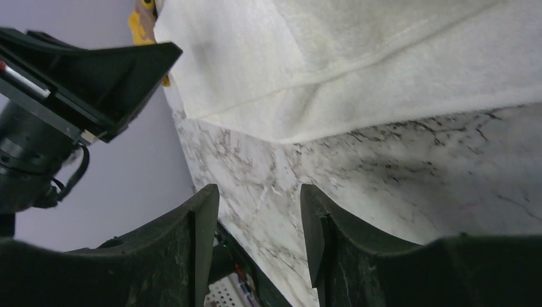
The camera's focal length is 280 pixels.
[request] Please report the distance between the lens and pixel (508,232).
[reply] ~4 inches.
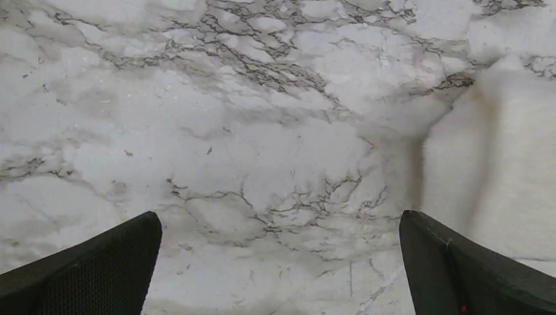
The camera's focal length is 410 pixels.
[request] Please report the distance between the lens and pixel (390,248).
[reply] ~14 inches.
